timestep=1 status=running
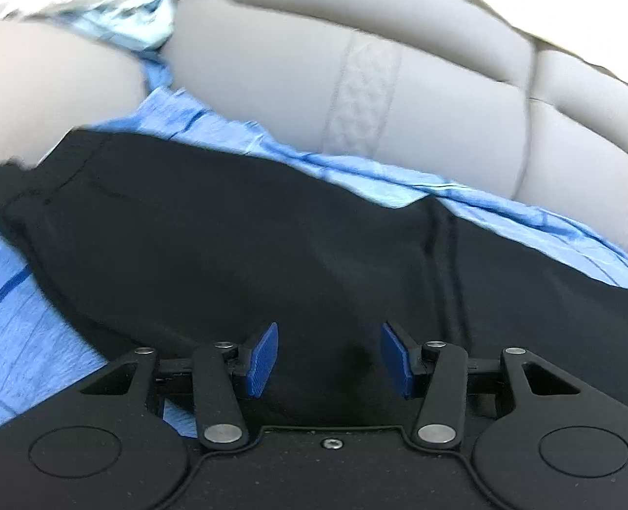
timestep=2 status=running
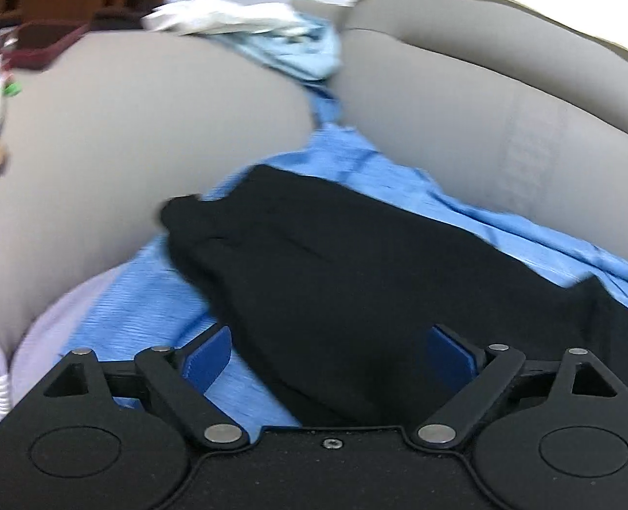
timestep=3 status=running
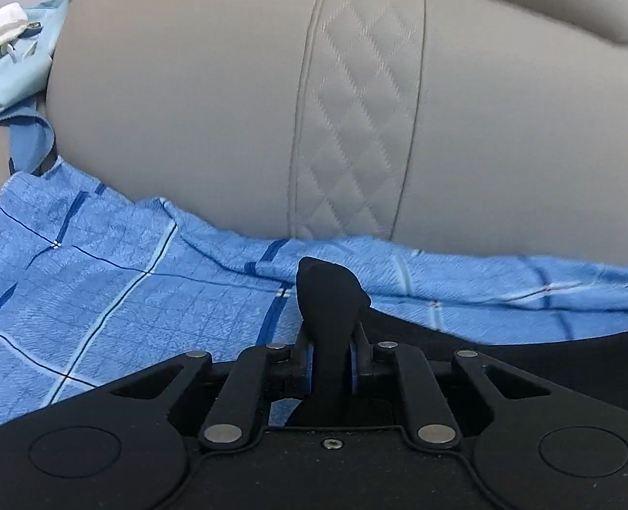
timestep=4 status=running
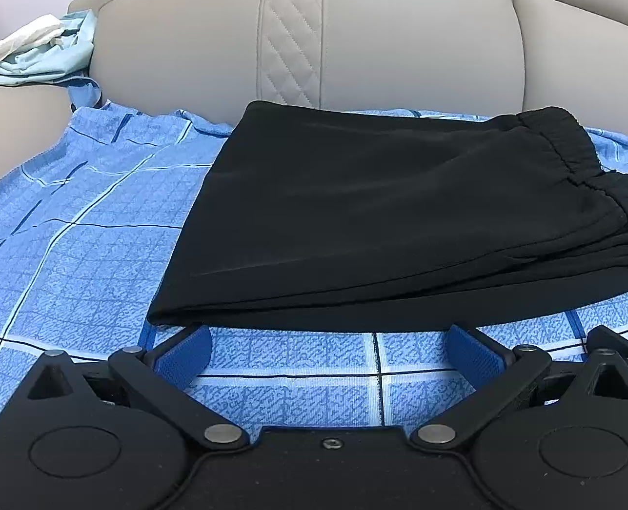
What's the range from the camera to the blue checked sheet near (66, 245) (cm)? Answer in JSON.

{"answer_cm": 19.9}

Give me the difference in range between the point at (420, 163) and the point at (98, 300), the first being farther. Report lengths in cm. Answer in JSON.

{"answer_cm": 6.4}

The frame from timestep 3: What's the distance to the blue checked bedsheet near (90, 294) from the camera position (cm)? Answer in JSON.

{"answer_cm": 20.9}

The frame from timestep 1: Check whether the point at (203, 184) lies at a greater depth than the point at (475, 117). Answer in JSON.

{"answer": false}

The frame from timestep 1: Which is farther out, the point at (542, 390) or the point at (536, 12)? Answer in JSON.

{"answer": "point at (536, 12)"}

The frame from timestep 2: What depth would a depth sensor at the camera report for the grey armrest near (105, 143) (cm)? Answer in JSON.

{"answer_cm": 25.0}

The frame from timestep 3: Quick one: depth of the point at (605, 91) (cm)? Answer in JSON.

{"answer_cm": 19.9}

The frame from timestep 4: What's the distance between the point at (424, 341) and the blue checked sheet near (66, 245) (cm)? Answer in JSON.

{"answer_cm": 22.1}

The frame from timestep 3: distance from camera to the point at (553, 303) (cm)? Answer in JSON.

{"answer_cm": 21.3}

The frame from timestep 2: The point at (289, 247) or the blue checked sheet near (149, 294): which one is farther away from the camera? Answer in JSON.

{"answer": "point at (289, 247)"}

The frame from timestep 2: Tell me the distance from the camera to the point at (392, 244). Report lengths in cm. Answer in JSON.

{"answer_cm": 27.1}

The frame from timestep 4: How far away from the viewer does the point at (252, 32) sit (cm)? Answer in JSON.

{"answer_cm": 39.3}

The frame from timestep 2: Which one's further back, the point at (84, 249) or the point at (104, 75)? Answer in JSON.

{"answer": "point at (104, 75)"}

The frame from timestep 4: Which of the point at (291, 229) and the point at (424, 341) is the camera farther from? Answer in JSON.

{"answer": "point at (291, 229)"}

